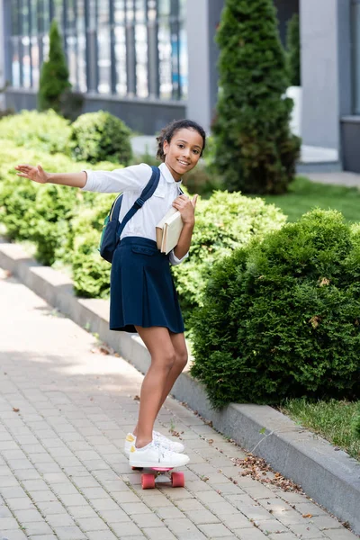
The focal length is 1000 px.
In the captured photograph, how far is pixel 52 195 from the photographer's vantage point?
1084 centimetres

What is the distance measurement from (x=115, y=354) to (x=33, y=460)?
8.51ft

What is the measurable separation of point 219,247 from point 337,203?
6.53 metres

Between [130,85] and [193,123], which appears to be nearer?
[193,123]

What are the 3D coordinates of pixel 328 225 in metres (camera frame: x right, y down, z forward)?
(0.87, -0.26, 5.89)

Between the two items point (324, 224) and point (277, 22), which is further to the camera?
point (277, 22)

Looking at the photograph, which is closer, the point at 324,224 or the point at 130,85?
the point at 324,224

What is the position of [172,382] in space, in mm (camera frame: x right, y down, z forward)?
(-40, 588, 5203)

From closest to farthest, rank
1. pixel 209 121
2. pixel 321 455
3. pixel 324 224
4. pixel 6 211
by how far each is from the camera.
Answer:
pixel 321 455 < pixel 324 224 < pixel 6 211 < pixel 209 121

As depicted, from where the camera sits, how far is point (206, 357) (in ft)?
19.4

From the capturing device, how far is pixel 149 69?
29.8 meters

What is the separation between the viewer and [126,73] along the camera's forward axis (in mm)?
31438

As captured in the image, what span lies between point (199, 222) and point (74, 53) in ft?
99.6

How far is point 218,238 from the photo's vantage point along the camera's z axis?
23.7 feet

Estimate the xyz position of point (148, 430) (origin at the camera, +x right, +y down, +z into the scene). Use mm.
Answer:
(-155, 804, 5004)

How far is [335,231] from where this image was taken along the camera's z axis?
5.88m

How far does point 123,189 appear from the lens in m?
4.97

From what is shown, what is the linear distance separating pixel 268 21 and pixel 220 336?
33.1 feet

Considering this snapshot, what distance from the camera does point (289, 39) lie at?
27.5 metres

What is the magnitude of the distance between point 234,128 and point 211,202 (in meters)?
7.83

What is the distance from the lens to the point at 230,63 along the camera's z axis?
49.8 ft

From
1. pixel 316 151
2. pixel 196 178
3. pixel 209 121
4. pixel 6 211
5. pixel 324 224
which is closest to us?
pixel 324 224

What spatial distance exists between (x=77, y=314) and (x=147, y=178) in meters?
4.09
